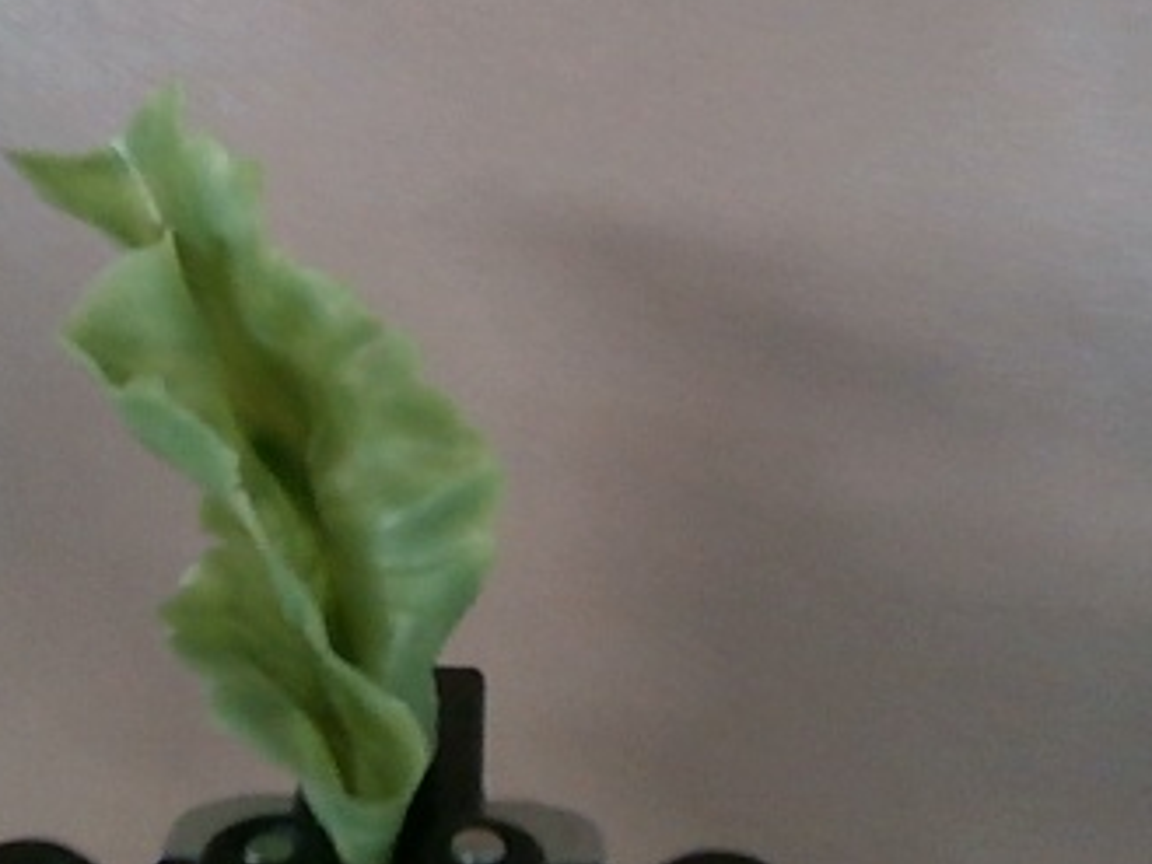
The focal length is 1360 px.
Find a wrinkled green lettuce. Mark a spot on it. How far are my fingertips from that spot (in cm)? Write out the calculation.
Where the fingertips would meet: at (405, 786), depth ≈ 16.4 cm
Wrinkled green lettuce: at (292, 473), depth ≈ 12.9 cm
Ahead = object depth − fingertip depth = 12.9 − 16.4 = -3.5 cm
Right of the fingertips ≈ -0.8 cm
Down from the fingertips ≈ -4.3 cm
Total distance = √(ahead² + right² + down²) = √((-3.5)² + (-0.8)² + (-4.3)²) = 5.6 cm
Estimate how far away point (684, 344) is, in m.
0.272
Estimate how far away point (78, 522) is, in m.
0.285
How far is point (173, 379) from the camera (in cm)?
13.0
